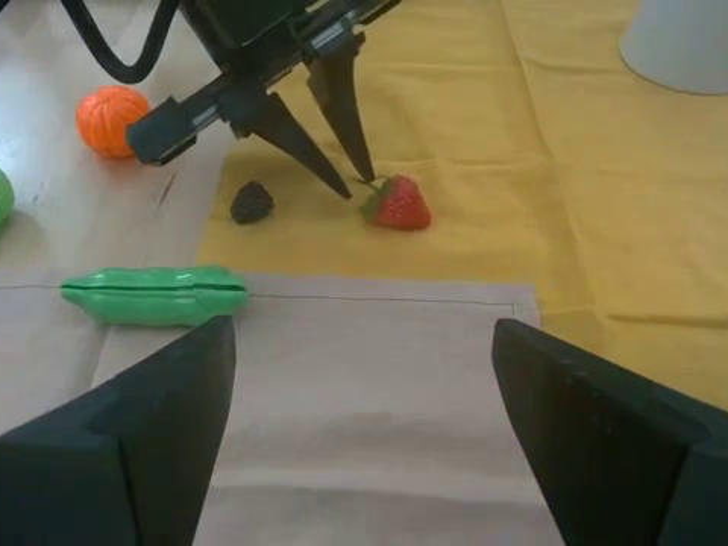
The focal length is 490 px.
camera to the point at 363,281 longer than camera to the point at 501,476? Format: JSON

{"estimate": true}

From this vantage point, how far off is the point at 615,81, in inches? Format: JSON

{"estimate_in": 15.9}

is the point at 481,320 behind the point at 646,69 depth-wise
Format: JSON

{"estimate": false}

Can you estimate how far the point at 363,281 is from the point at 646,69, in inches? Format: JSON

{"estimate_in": 11.8}

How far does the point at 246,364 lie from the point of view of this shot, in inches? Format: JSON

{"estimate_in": 9.7}

